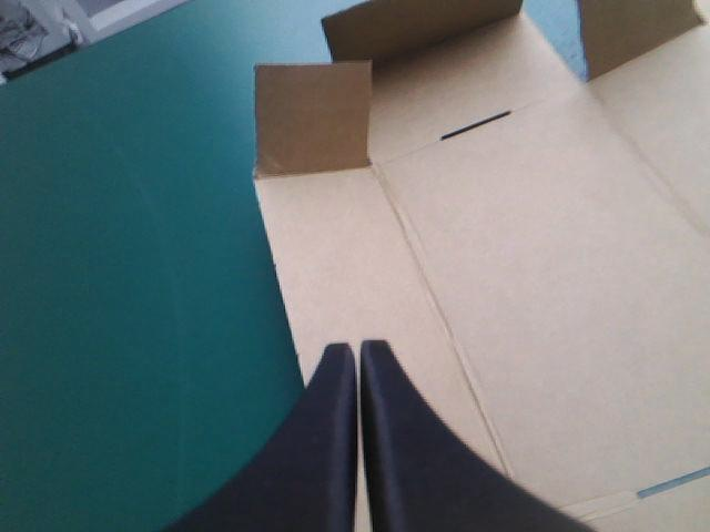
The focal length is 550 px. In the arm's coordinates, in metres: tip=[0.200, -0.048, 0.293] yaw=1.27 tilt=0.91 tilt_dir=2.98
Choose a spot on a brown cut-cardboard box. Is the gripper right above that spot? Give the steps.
Brown cut-cardboard box: at (524, 252)
Spot straight below the gripper: (426, 493)
Gap right in the image ≈ 0.080 m
Gap up in the image ≈ 0.145 m
Image right, in the arm's axes = (cos(yaw), sin(yaw)) = (cos(1.27), sin(1.27)) = (0.296, 0.955)
Image up, in the arm's axes = (-sin(yaw), cos(yaw)) = (-0.955, 0.296)
Move = gap right × image right + gap up × image up = 0.080 × (0.296, 0.955) + 0.145 × (-0.955, 0.296) = (-0.115, 0.119) m
New position = tip + move = (0.200, -0.048) + (-0.115, 0.119) = (0.085, 0.071) m
Distance to move = √((-0.115)² + 0.119²) = 0.165 m
Lined up (within 0.02 m)? 0.165 ≥ 0.02, so no
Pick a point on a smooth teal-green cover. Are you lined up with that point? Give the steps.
Smooth teal-green cover: at (149, 368)
Spot straight below the gripper: (426, 493)
Gap right in the image ≈ -0.193 m
Gap up in the image ≈ 0.092 m
Image right, in the arm's axes = (cos(yaw), sin(yaw)) = (cos(1.27), sin(1.27)) = (0.296, 0.955)
Image up, in the arm's axes = (-sin(yaw), cos(yaw)) = (-0.955, 0.296)
Move = gap right × image right + gap up × image up = -0.193 × (0.296, 0.955) + 0.092 × (-0.955, 0.296) = (-0.145, -0.157) m
New position = tip + move = (0.200, -0.048) + (-0.145, -0.157) = (0.055, -0.205) m
Distance to move = √((-0.145)² + (-0.157)²) = 0.214 m
Lined up (within 0.02 m)? 0.214 ≥ 0.02, so no
